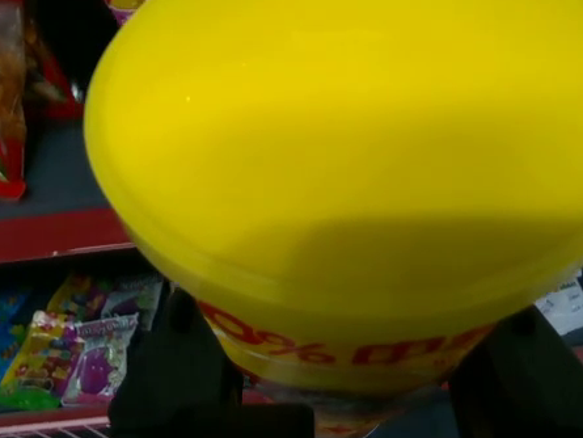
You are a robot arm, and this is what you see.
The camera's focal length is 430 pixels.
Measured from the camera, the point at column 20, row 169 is 16.5 inches away.
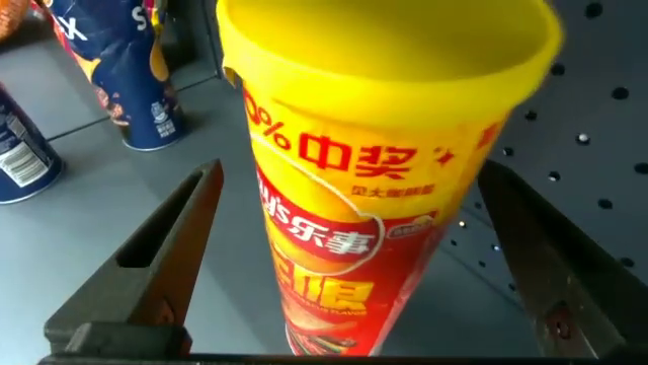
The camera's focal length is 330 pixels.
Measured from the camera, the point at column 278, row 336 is 8.9 inches away.
